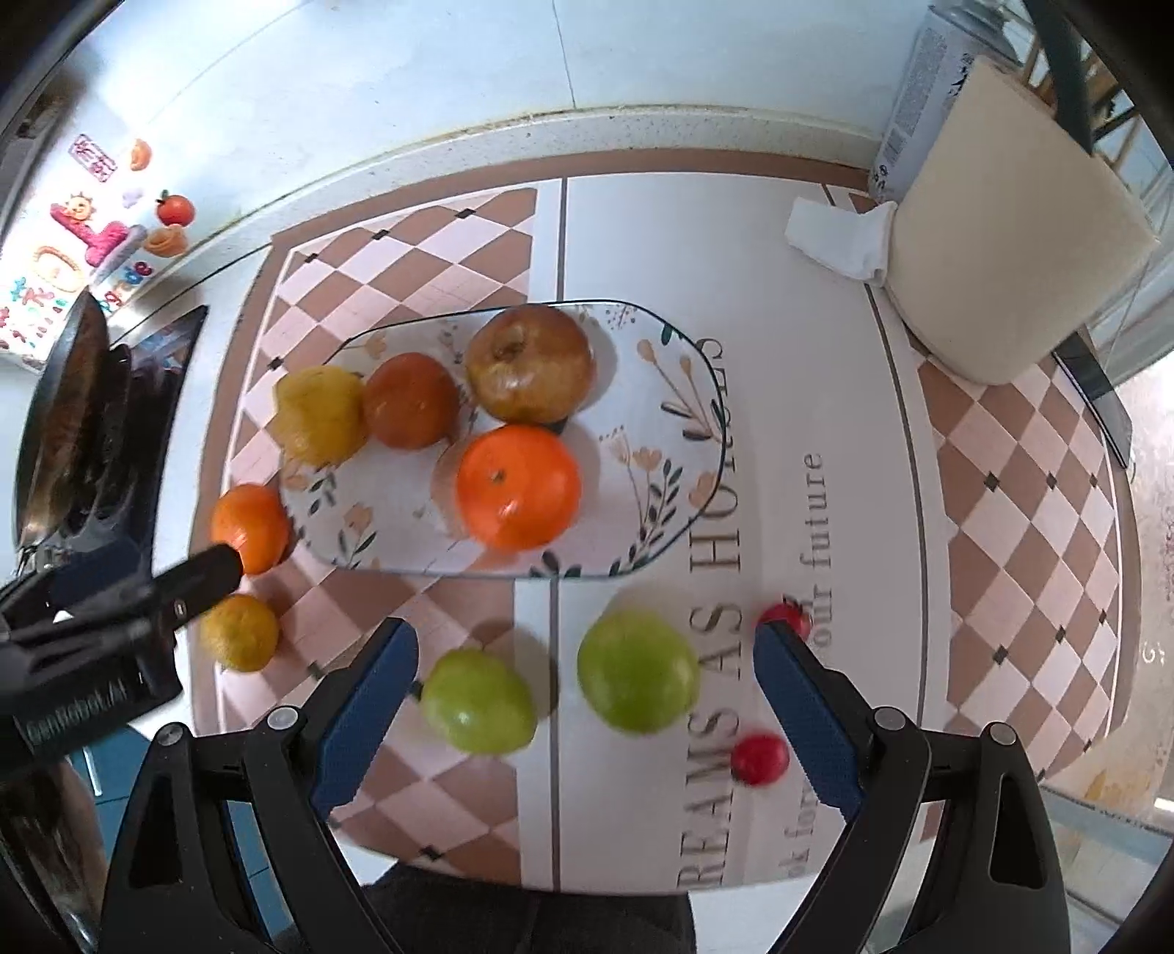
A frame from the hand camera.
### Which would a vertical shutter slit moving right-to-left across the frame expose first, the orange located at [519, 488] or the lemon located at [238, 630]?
The orange

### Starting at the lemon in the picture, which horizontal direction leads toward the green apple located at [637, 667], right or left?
Right

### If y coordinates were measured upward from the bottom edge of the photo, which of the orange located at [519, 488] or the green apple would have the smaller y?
The green apple

